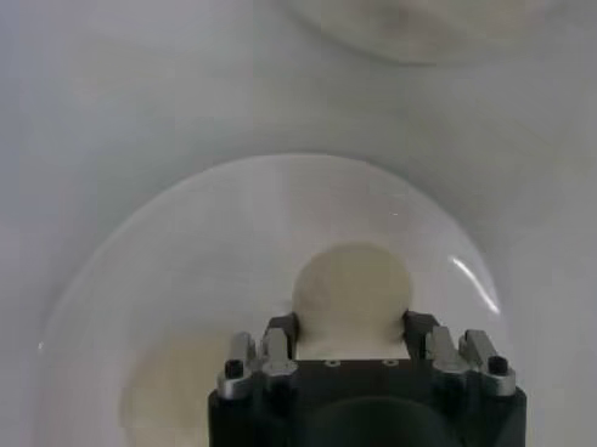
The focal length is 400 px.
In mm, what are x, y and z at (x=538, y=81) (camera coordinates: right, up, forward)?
(228, 135, 364)

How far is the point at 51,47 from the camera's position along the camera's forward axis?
28.9cm

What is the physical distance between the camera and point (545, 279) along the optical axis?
1.202 feet

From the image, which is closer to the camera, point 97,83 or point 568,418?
point 97,83

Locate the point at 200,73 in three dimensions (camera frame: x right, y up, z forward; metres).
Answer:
(-0.072, 0.111, 0.307)

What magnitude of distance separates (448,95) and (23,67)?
1.051ft

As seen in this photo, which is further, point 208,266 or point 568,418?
point 568,418

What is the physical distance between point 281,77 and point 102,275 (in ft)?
0.638

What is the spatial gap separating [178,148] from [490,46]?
287mm

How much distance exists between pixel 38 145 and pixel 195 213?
4.38 inches

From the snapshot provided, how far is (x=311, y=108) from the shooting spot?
1.060 feet

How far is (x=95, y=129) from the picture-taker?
293 mm

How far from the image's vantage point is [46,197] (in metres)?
0.287

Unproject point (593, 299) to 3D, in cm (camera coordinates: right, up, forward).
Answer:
(29.8, -7.6, 37.7)

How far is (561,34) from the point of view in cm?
36.8

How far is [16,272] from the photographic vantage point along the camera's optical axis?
284 millimetres

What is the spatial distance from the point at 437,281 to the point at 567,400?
200 millimetres

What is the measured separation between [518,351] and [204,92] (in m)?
0.356

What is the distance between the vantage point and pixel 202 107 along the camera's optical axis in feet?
1.007

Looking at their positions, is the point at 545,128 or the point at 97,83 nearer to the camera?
the point at 97,83

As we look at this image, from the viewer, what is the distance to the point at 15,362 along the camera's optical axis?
0.927 ft
